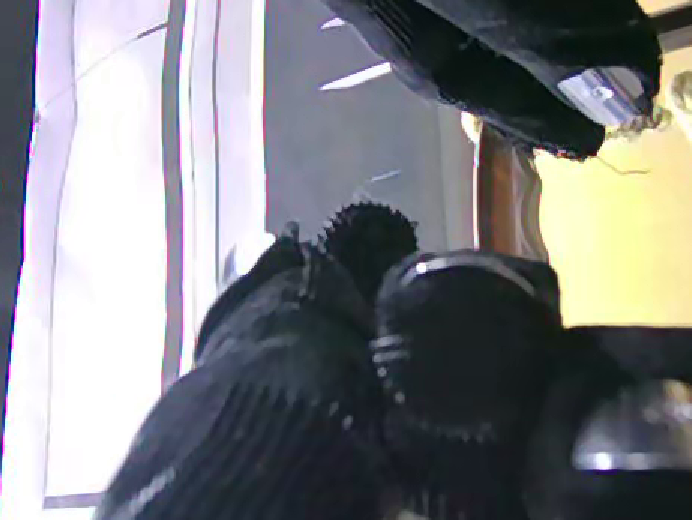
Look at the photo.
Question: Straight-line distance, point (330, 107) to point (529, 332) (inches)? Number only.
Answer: 21

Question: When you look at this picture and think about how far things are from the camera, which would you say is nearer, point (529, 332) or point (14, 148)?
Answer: point (529, 332)

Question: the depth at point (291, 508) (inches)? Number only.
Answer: 4

